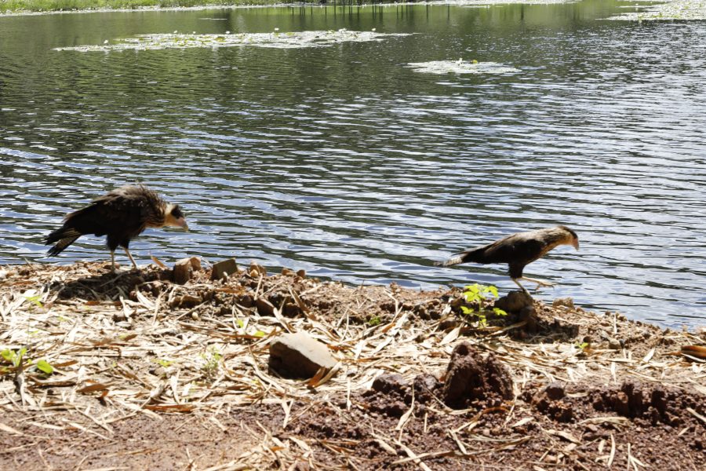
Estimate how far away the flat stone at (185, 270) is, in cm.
828.9
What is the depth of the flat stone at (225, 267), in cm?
843.0
